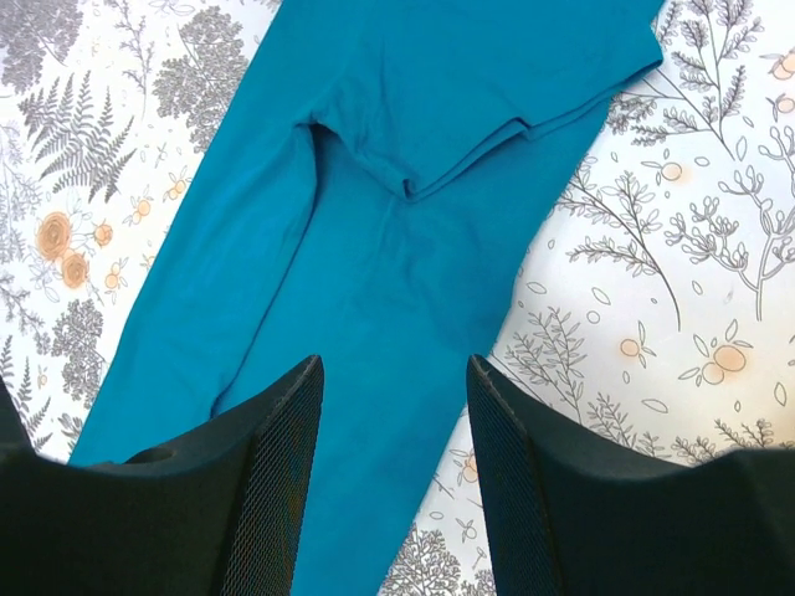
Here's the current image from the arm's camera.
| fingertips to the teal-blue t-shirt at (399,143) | 17.8 cm |
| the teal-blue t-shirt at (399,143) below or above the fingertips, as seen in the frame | above |
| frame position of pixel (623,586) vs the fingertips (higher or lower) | lower |
